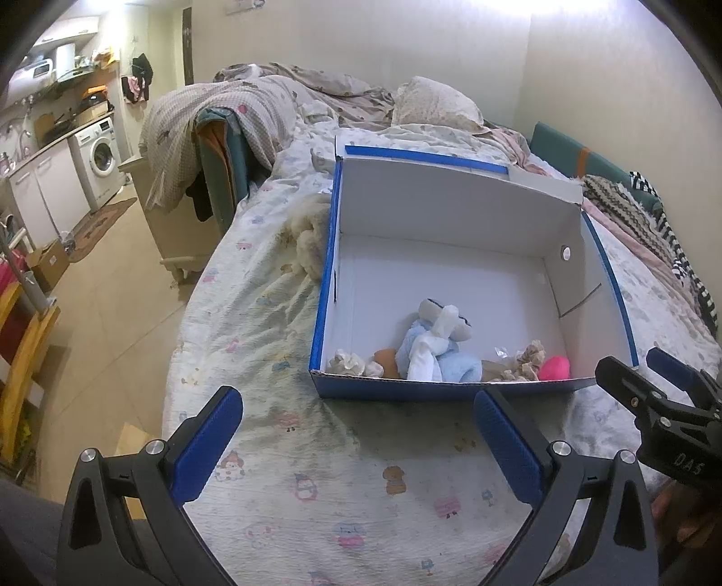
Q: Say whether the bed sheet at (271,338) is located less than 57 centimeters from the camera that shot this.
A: yes
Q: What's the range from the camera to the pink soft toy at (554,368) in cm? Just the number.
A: 26.4
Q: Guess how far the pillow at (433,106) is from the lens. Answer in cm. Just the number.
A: 95.3
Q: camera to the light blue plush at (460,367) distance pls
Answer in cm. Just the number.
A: 23.7
